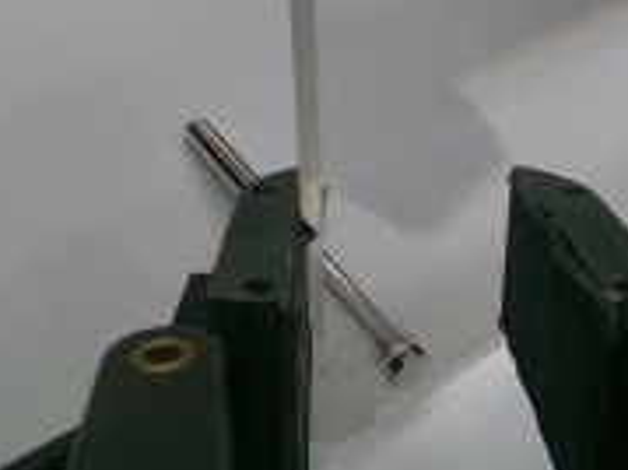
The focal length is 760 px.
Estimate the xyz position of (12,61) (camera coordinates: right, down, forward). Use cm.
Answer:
(-6.5, -3.7, 16.3)

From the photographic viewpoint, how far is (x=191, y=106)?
16.3cm

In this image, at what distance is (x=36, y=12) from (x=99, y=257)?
0.214ft

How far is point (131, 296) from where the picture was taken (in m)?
0.140

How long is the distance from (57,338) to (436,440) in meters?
0.068

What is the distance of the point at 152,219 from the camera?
0.487 ft

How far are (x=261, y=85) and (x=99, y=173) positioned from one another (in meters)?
0.040

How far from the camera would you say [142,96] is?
163 mm

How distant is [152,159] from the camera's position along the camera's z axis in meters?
0.155

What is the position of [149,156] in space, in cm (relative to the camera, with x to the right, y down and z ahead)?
(-3.3, -1.6, 15.5)

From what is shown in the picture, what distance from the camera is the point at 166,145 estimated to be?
0.157 metres

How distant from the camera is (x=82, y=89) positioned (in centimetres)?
16.2

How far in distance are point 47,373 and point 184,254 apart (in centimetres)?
3.2

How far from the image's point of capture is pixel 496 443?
13.4cm

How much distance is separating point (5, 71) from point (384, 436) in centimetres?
10.8

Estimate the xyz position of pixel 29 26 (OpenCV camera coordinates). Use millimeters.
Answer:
(-63, -47, 168)

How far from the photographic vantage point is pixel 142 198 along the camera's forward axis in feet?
0.494
